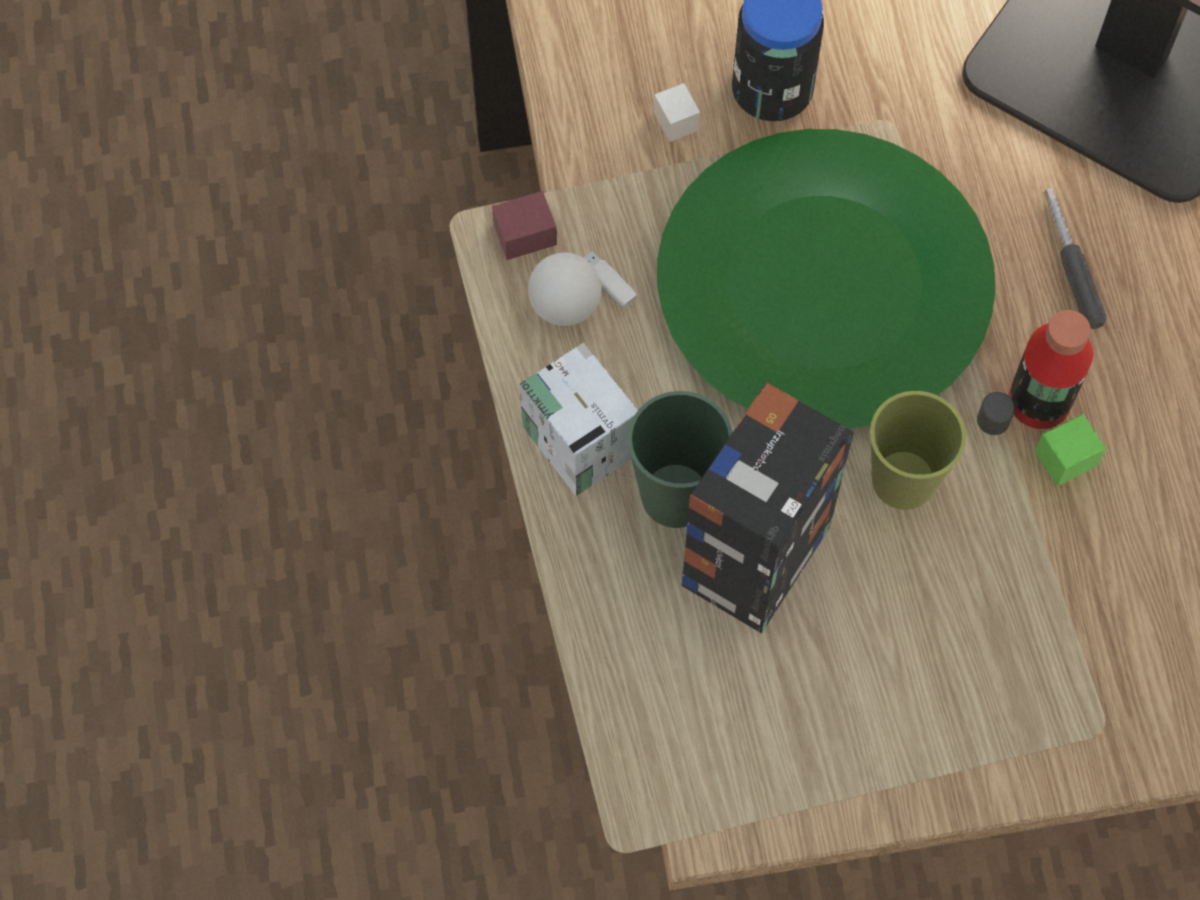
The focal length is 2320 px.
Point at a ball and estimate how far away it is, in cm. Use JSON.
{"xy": [564, 289], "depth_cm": 176.5}
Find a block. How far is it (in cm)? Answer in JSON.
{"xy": [676, 112], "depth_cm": 185.8}
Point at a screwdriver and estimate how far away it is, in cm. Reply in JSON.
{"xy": [1076, 268], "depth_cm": 181.5}
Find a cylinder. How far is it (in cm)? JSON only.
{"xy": [995, 413], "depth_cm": 175.3}
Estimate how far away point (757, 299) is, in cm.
181.7
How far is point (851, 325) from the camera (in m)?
1.808
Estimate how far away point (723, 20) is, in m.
1.926
